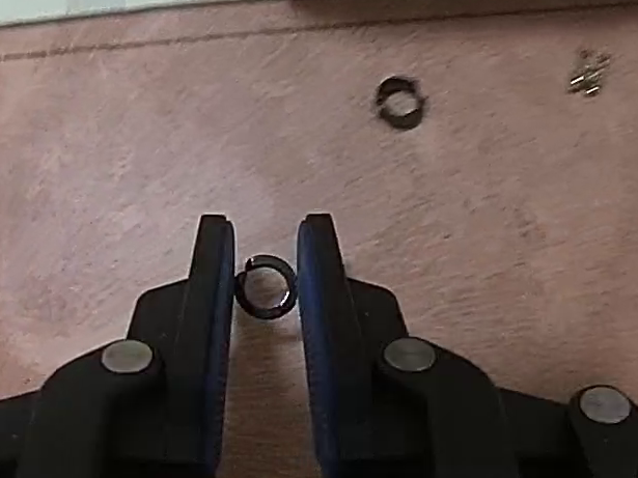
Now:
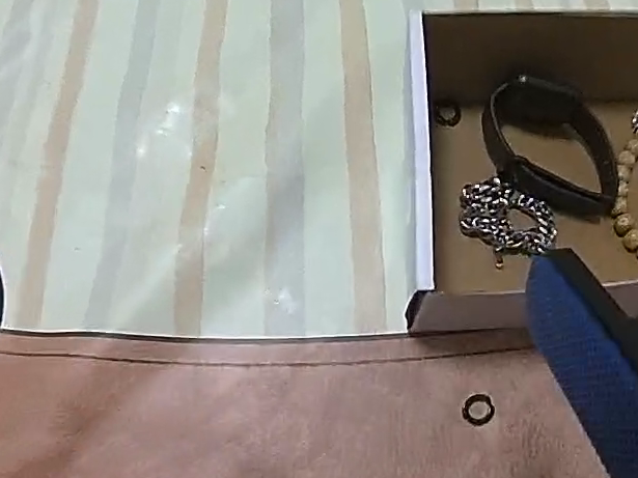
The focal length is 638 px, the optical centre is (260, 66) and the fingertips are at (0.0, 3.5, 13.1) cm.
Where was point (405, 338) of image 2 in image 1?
[275, 2]
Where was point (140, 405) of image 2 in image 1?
out of view
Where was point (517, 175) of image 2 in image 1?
out of view
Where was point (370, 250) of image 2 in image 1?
out of view
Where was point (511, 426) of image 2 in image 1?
[457, 131]
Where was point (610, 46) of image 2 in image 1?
out of view
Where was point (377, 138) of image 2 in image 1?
out of view
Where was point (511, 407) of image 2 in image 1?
[451, 101]
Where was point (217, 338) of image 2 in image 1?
[3, 22]
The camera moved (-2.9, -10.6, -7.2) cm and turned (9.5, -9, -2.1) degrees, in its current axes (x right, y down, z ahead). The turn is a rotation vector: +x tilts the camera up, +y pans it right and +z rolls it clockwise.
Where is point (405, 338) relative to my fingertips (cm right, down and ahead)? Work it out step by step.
Match in image 1: (275, 2)
Lens distortion: too large to triangulate
Estimated depth: about 25.2 cm
Right of the camera: about 6.2 cm
Down from the camera: about 11.7 cm
Offset = (right, down, depth) - fingertips = (6.2, 11.7, 25.2) - (0.0, 3.5, 13.1) = (6.2, 8.2, 12.1) cm
Would closing now pinch that exact spot? no
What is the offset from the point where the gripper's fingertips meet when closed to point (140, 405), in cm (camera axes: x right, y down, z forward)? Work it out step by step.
Match in image 1: out of view, so can't triangulate
Estimated depth: about 24.7 cm
Right of the camera: about -5.2 cm
Down from the camera: about 14.9 cm
Offset = (right, down, depth) - fingertips = (-5.2, 14.9, 24.7) - (0.0, 3.5, 13.1) = (-5.2, 11.4, 11.6) cm
Would closing now pinch that exact spot? no
